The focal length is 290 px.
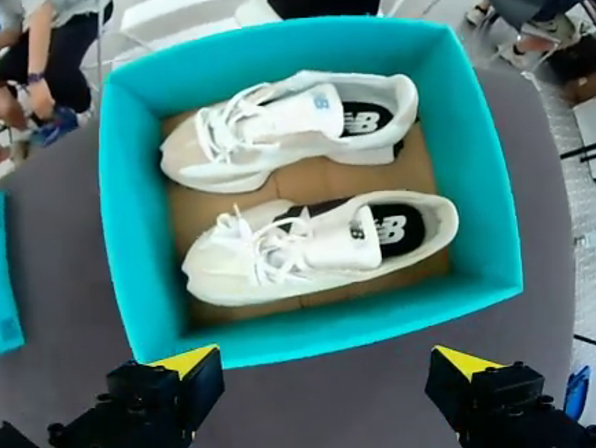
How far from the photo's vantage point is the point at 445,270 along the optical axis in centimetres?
35.0

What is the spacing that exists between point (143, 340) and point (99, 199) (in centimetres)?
24.7

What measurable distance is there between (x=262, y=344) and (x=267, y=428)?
0.209 meters

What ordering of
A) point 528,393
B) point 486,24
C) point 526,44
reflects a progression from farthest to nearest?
point 486,24, point 526,44, point 528,393

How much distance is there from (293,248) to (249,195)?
0.403 ft

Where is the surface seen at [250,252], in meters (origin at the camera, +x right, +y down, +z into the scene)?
(-0.043, 0.025, 0.261)

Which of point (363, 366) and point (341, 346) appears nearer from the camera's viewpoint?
point (341, 346)

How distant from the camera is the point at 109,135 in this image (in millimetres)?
224

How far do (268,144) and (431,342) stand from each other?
0.331 m

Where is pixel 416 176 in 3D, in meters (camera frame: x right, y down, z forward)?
(0.157, -0.065, 0.360)

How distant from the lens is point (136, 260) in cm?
24.9

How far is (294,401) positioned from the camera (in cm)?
34.1

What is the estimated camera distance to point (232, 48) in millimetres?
249

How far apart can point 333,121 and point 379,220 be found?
120 millimetres

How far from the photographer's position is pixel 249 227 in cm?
26.1

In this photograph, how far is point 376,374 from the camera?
344mm

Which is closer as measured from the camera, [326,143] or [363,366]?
[326,143]

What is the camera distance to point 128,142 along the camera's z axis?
26.1 centimetres

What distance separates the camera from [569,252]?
1.185 feet

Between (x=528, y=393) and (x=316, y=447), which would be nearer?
(x=528, y=393)

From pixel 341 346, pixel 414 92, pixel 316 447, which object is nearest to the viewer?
pixel 341 346

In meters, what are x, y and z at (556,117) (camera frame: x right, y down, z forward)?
(1.647, -0.753, 1.221)

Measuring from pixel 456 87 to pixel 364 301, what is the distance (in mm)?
271
